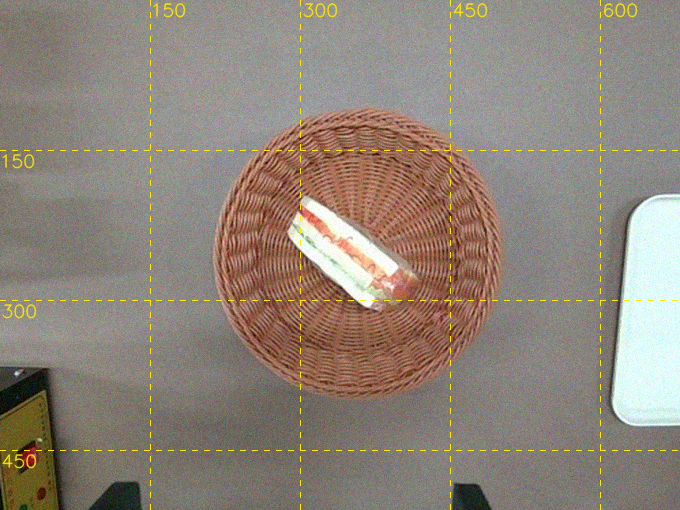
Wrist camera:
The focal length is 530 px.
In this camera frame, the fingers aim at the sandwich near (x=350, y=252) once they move up.
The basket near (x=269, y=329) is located 42.2 centimeters from the end effector's fingertips.
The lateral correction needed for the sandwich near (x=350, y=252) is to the right.
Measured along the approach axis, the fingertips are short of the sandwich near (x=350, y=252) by 34.1 centimeters.
